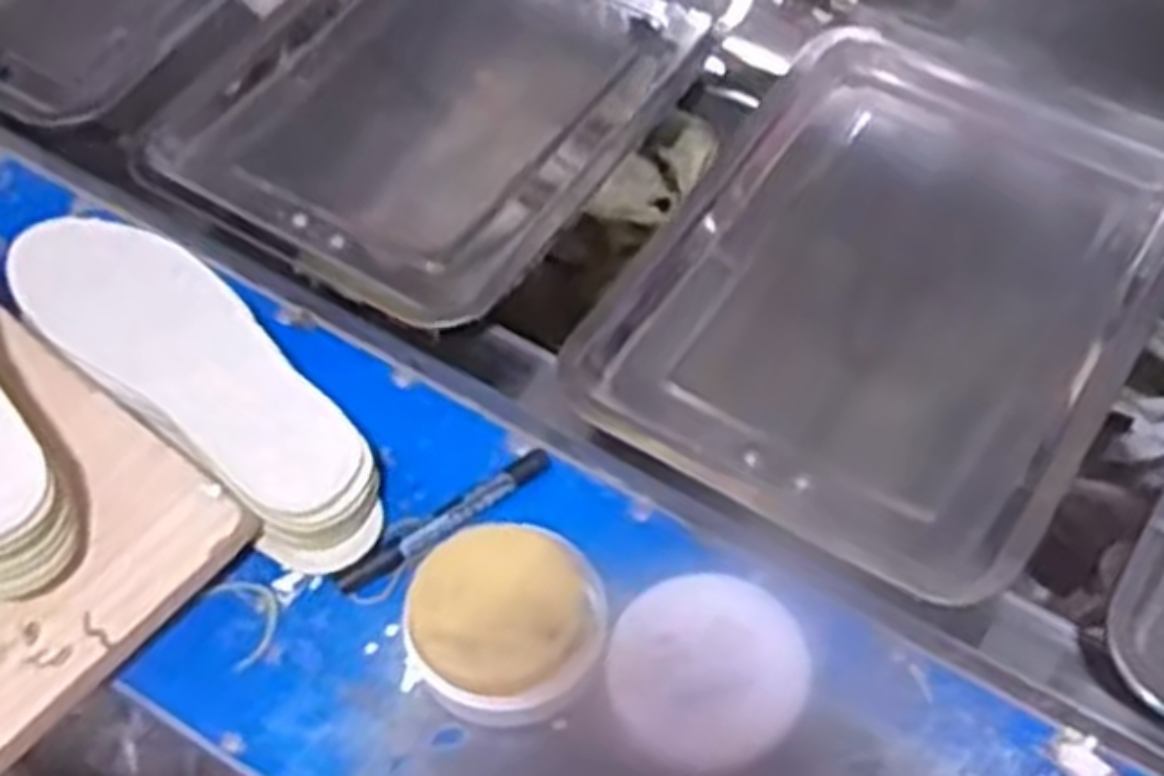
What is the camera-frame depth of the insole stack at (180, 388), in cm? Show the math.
Opposite edges: (42, 221), (375, 544)
Actual size across the line of sight ≈ 25.8 cm
Size in the image = √((375 − 42)² + (544 − 221)²) = 464 px
Focal length ≈ 1320 px
Depth = focal length × actual size ÷ size in the image = 1320 × 25.8 ÷ 464 = 73.4 cm
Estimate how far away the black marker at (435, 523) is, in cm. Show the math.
Opposite edges: (338, 587), (548, 457)
Actual size across the line of sight ≈ 13.6 cm
Size in the image = √((548 − 338)² + (587 − 457)²) = 247 px
Depth = focal length × actual size ÷ size in the image = 1320 × 13.6 ÷ 247 = 72.7 cm
